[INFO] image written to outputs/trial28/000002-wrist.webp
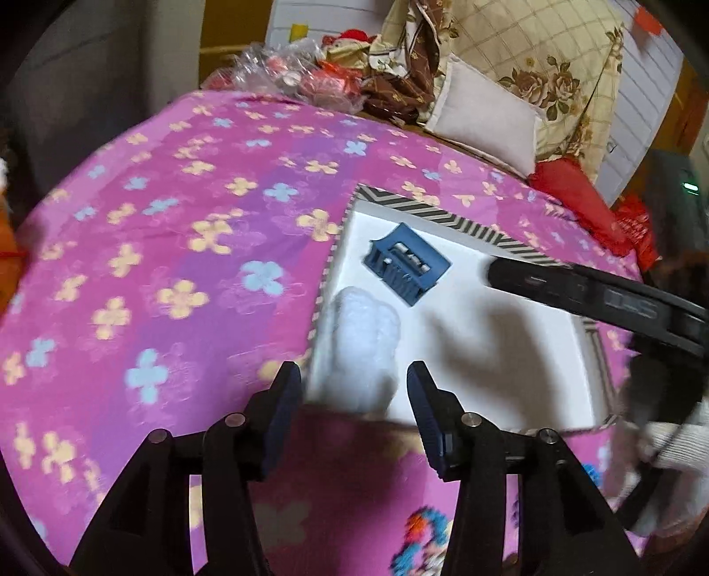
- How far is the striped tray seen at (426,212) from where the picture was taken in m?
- about 0.285 m
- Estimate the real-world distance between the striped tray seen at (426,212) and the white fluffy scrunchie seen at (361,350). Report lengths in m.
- about 0.193 m
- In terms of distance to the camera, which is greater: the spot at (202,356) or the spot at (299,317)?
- the spot at (299,317)
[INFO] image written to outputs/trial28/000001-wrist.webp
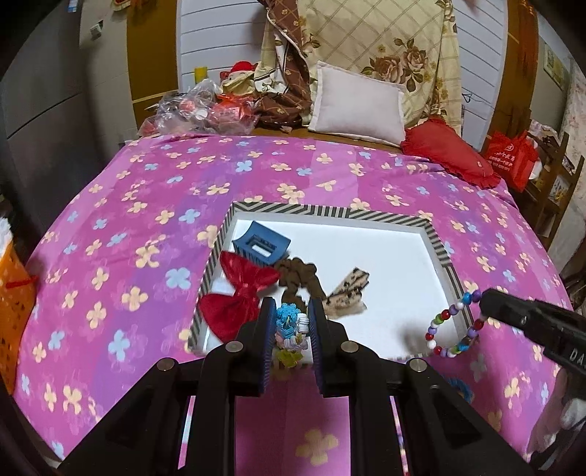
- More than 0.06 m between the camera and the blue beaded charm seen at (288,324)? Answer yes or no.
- yes
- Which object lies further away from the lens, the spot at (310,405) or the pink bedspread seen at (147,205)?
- the pink bedspread seen at (147,205)
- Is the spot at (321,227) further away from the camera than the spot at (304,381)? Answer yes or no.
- yes
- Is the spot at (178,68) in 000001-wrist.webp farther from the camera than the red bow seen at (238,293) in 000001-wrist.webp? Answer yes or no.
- yes
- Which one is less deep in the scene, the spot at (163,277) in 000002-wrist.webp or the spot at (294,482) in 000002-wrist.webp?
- the spot at (294,482) in 000002-wrist.webp
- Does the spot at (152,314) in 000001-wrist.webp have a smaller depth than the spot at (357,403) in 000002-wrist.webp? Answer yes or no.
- no
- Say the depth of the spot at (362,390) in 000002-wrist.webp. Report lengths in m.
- about 0.154 m
